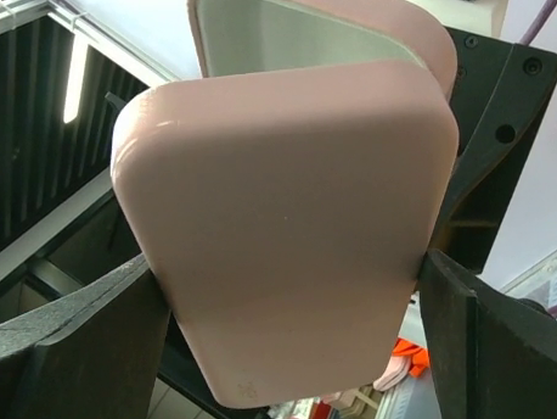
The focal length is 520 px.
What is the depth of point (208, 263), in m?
0.120
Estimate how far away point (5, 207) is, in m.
3.289
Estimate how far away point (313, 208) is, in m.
0.113
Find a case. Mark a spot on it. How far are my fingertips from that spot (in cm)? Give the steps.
Where the fingertips would meet: pixel (297, 258), depth ≈ 14.9 cm
Case: pixel (286, 156), depth ≈ 10.2 cm
Forward = object depth - fingertip depth = 10.2 - 14.9 = -4.7 cm
Right of the fingertips ≈ 0.0 cm
Down from the fingertips ≈ -2.6 cm
Distance = √(forward² + right² + down²) = √((-4.7)² + 0.0² + (-2.6)²) = 5.4 cm
